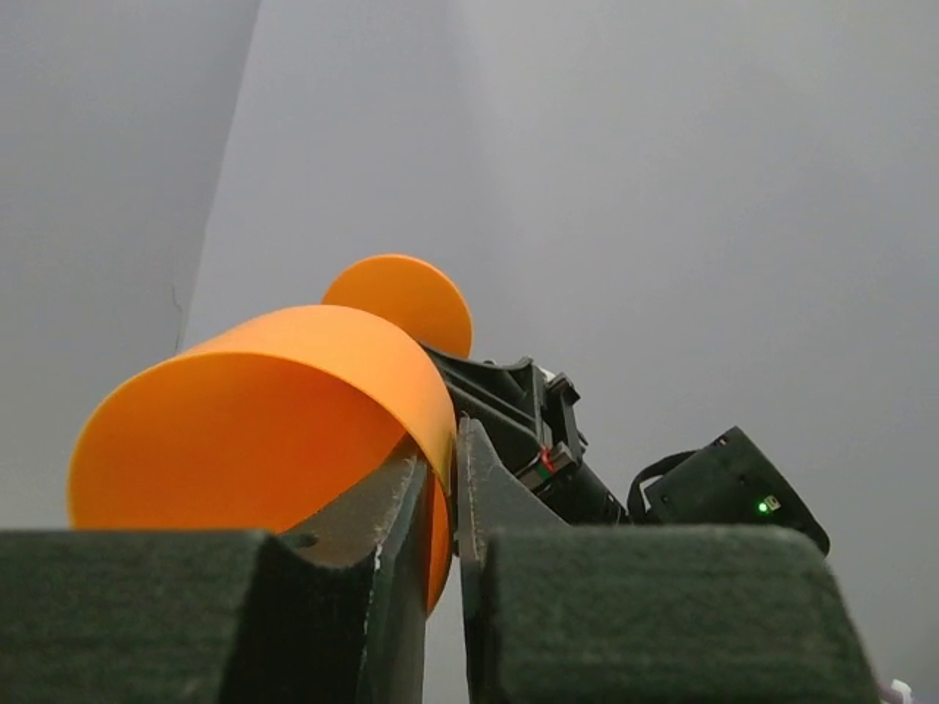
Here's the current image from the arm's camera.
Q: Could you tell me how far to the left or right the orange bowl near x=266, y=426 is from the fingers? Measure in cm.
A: left: 4.9
